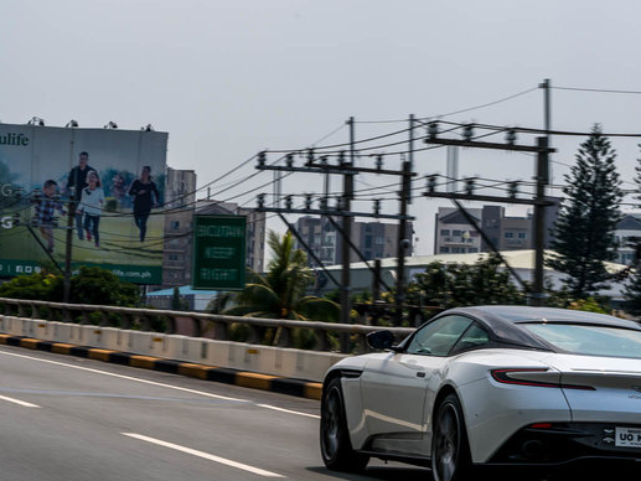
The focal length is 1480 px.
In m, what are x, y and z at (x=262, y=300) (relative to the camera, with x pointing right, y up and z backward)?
(-2.38, -2.46, -60.88)

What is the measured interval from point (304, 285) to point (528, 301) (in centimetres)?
2434

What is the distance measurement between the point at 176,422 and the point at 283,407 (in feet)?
13.1

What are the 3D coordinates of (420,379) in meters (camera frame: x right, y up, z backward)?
(0.69, -0.96, -10.17)

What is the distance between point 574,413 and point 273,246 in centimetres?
5379

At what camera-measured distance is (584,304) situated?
47.4 m

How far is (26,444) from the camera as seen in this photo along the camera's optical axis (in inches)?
466

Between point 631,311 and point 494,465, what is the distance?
67.9m

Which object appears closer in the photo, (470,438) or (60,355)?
(470,438)

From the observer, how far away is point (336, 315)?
60307 mm

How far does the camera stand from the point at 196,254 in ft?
167

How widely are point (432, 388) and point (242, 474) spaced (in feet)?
5.23

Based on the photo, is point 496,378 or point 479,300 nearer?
point 496,378

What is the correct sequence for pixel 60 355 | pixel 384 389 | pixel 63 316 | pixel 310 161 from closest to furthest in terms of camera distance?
pixel 384 389
pixel 60 355
pixel 63 316
pixel 310 161

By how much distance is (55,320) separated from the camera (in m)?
40.7

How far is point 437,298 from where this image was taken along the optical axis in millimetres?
60236

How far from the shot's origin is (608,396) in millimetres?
8797

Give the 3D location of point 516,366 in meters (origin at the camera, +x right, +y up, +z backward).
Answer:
(1.19, -0.77, -9.00)

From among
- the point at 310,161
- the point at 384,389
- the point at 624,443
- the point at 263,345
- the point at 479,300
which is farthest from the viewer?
the point at 479,300

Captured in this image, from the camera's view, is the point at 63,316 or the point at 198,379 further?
the point at 63,316

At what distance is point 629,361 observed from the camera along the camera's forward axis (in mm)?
9178

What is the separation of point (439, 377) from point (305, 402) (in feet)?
35.1

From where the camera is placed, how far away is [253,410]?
57.2 feet
